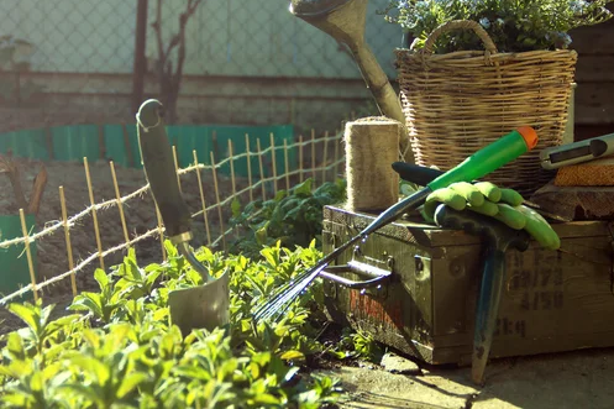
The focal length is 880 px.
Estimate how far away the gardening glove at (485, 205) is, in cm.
225.0
